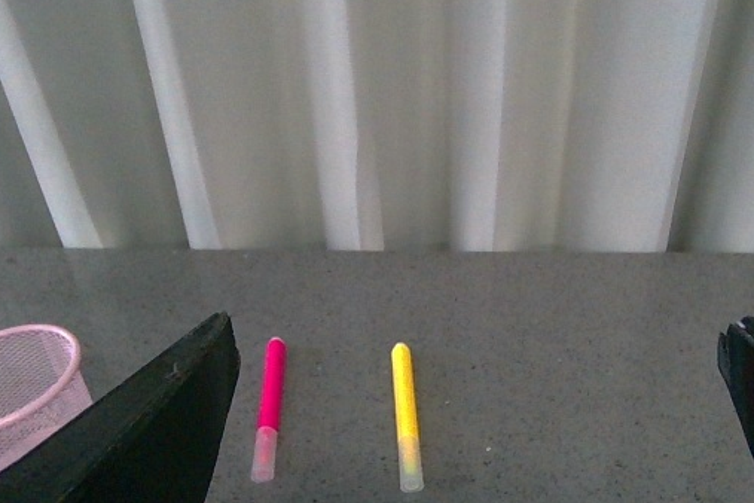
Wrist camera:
To line the gripper up with the pink marker @ column 266, row 409 in its own frame, it must move 29 cm down.
The straight-line distance between the gripper tips and the cup @ column 12, row 395 is 42 cm.
The horizontal offset in the image from the tool tip to the pink marker @ column 266, row 409 is 12 cm to the left.
The remaining forward travel before the fingers are even with the pink marker @ column 266, row 409 is 23 cm.
